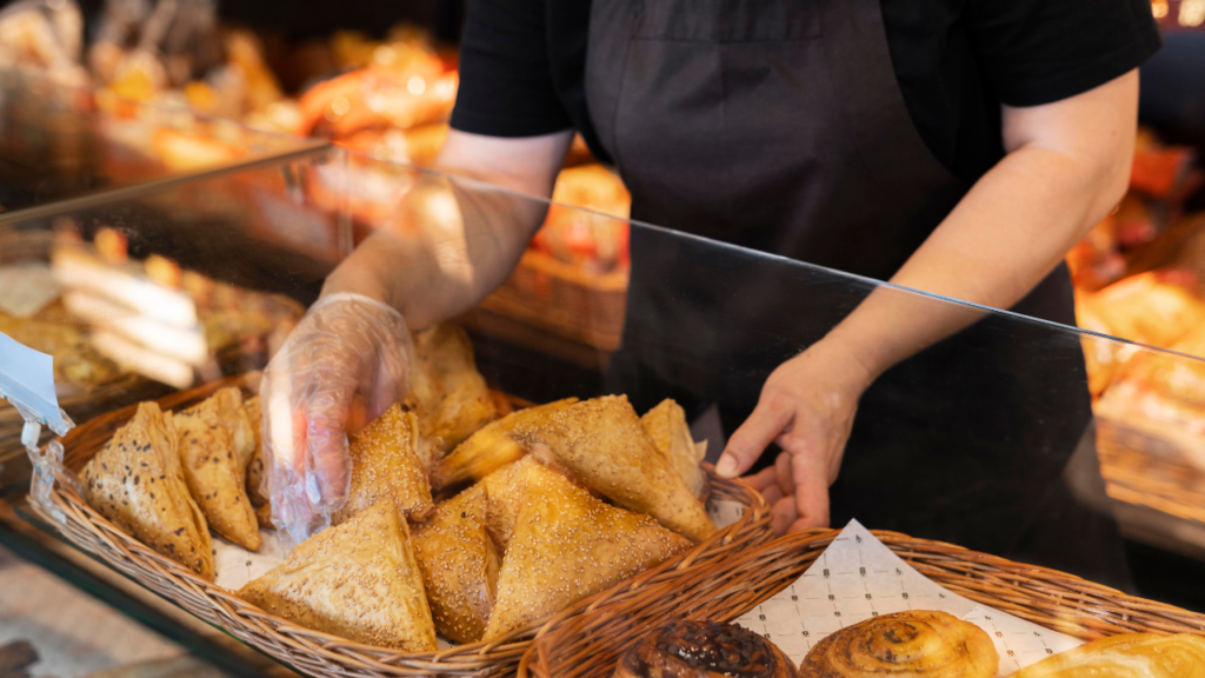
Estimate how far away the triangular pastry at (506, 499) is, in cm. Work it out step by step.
Endpoints: (532, 457), (496, 549)
Actual size ≈ 9.6 cm
Size in the image = √((532 − 496)² + (549 − 457)²) = 99 px
Focal length ≈ 840 px
Distance = focal length × actual size / size in the image = 840 × 9.6 / 99 = 81.5 cm
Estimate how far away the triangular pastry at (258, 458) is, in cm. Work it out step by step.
Endpoints: (250, 397), (262, 527)
Actual size ≈ 14.4 cm
Size in the image = √((262 − 250)² + (527 − 397)²) = 131 px
Distance = focal length × actual size / size in the image = 840 × 14.4 / 131 = 92.3 cm
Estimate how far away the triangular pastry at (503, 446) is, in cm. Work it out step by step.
Endpoints: (436, 475), (577, 401)
Actual size ≈ 16.6 cm
Size in the image = √((577 − 436)² + (475 − 401)²) = 159 px
Distance = focal length × actual size / size in the image = 840 × 16.6 / 159 = 87.7 cm
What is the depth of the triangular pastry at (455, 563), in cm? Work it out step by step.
Endpoints: (444, 501), (477, 641)
Actual size ≈ 13.2 cm
Size in the image = √((477 − 444)² + (641 − 501)²) = 144 px
Distance = focal length × actual size / size in the image = 840 × 13.2 / 144 = 77.0 cm
